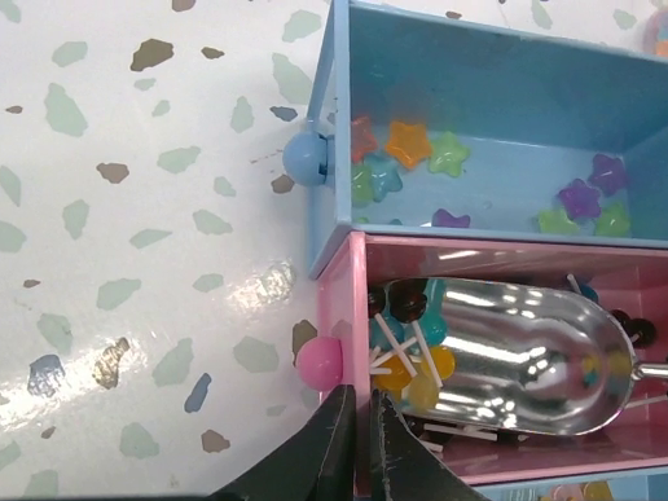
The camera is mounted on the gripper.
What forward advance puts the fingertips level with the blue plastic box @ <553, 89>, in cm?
Around 11.6 centimetres forward.
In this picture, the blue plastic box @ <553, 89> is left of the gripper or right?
Right, that's it.
